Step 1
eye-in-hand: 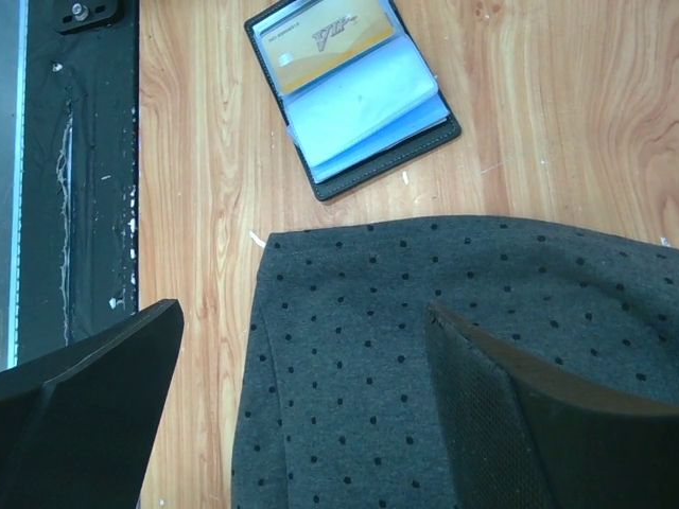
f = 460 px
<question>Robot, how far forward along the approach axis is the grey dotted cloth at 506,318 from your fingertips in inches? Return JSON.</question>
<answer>{"answer_in": 2.1}</answer>
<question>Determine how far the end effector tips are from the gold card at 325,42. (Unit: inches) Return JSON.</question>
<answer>{"answer_in": 9.3}</answer>
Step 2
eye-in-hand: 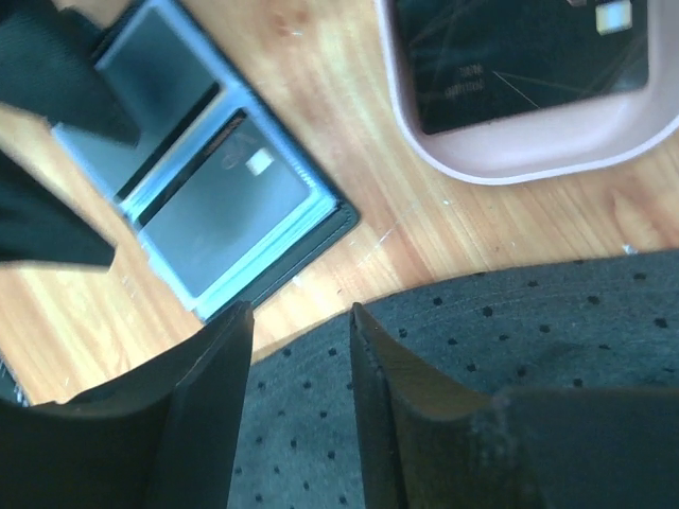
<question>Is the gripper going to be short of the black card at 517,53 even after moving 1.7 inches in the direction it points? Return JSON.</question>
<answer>{"answer": true}</answer>
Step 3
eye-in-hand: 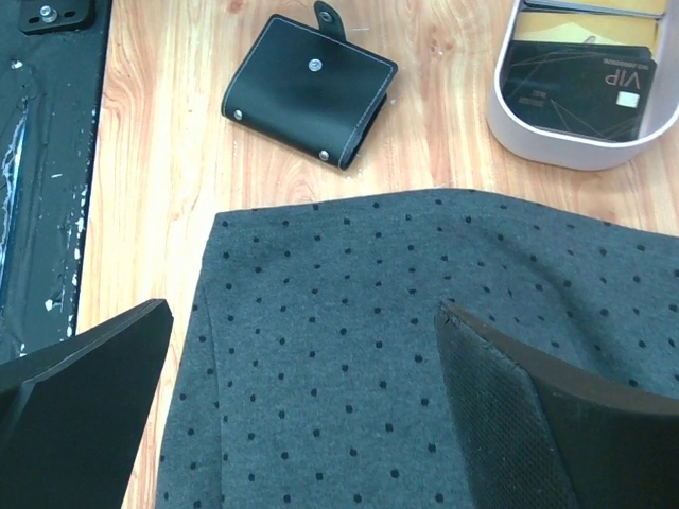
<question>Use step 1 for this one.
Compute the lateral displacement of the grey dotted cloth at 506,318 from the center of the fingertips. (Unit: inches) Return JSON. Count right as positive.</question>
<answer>{"right_in": 4.4}</answer>
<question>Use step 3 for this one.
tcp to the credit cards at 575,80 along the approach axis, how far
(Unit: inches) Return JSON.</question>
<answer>{"answer_in": 7.5}</answer>
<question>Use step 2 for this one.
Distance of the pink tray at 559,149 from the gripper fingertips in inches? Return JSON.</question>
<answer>{"answer_in": 5.1}</answer>
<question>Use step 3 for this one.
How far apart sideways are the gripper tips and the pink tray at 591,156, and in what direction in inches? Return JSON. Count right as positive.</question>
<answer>{"right_in": 6.6}</answer>
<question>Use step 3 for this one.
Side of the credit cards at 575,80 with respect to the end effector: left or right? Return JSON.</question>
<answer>{"answer": "right"}</answer>
